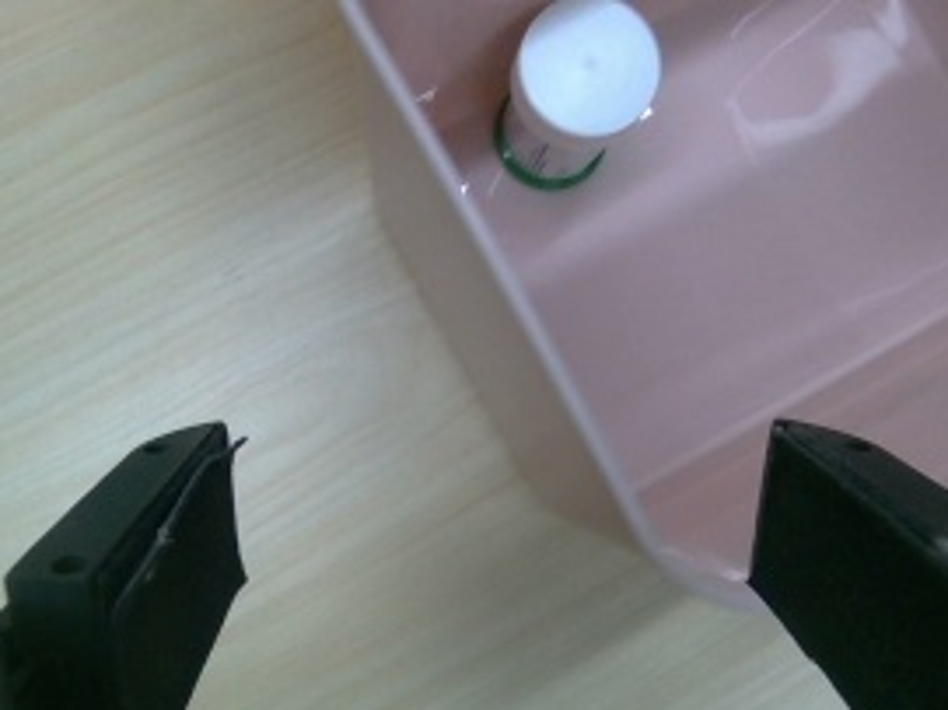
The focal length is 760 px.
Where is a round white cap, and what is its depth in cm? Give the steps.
Location: (585, 78)
Endpoints: (515, 71), (659, 71)
Apparent size = 659 − 515 = 144 px
Real size ≈ 4.0 cm
Depth = focal length × real size ÷ apparent size = 760 × 4.0 ÷ 144 = 21.1 cm
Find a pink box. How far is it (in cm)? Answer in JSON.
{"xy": [851, 253], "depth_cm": 27.2}
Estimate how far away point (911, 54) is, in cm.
27.5
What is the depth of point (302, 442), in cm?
25.9
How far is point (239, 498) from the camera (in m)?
0.258
